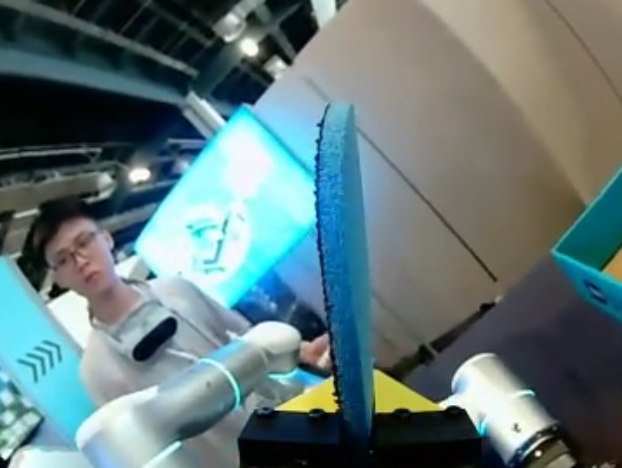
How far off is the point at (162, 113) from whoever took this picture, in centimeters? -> around 642.5 cm
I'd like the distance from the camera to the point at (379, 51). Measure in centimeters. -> around 155.7 cm
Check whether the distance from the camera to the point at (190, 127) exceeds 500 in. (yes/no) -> no
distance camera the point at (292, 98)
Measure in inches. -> around 73.0 in
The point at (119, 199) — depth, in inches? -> around 251.1 in
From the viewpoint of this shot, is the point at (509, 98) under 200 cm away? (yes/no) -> yes
